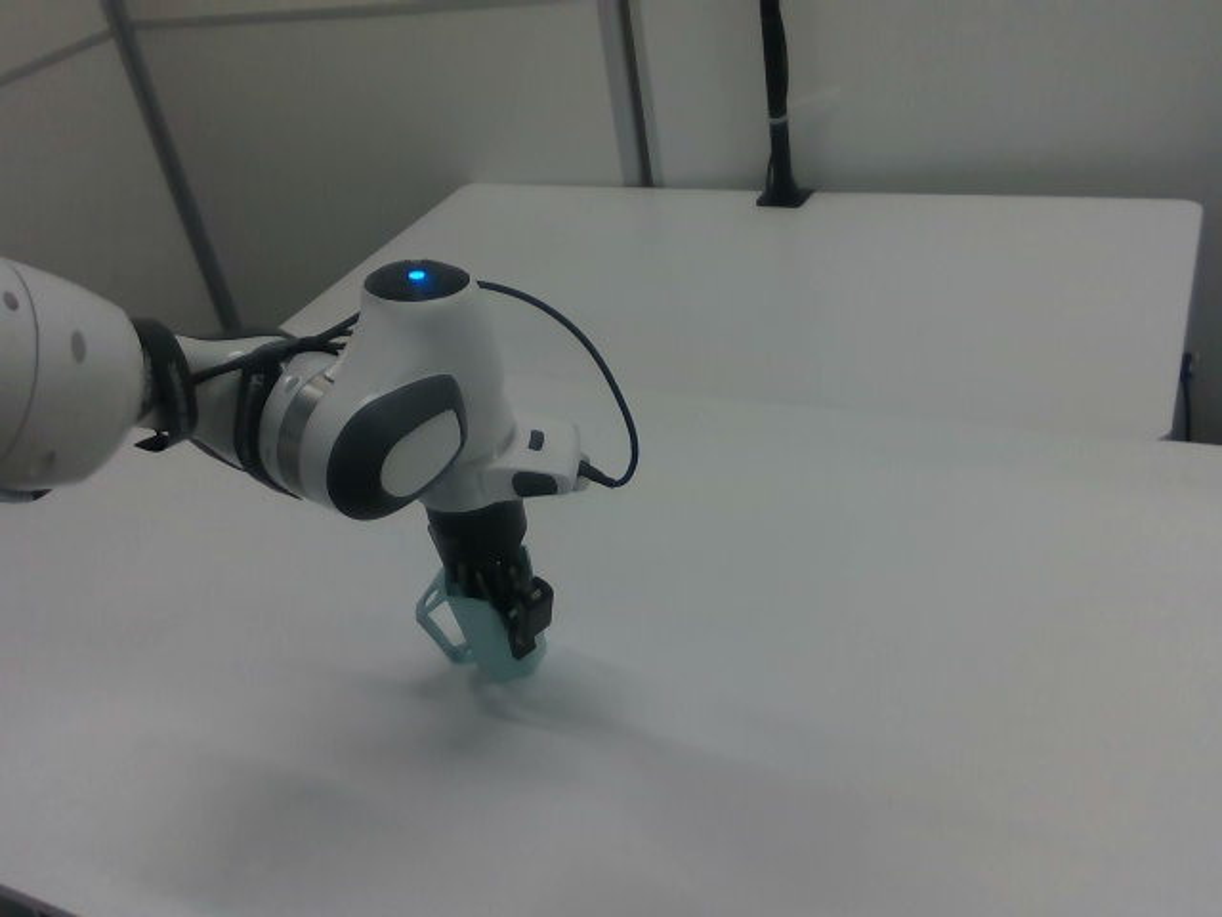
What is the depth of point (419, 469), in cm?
74.4
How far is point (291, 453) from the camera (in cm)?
72.4
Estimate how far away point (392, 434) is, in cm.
71.7
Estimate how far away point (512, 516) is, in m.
0.877
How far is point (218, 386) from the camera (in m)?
0.753
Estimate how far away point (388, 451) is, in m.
0.719
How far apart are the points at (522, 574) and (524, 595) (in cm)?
2.0
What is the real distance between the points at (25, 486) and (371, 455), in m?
0.210
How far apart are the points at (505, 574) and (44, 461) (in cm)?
41.1
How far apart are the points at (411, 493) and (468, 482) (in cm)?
8.3
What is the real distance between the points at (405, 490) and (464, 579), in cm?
22.2
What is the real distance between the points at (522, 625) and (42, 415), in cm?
45.9
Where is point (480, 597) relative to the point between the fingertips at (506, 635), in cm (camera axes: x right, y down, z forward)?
-2.2, -3.4, -0.8
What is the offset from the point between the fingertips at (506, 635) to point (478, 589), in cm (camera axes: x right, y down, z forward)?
-2.3, -4.1, -1.2
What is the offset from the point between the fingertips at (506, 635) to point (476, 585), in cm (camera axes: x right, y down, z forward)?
-2.4, -4.4, -1.4
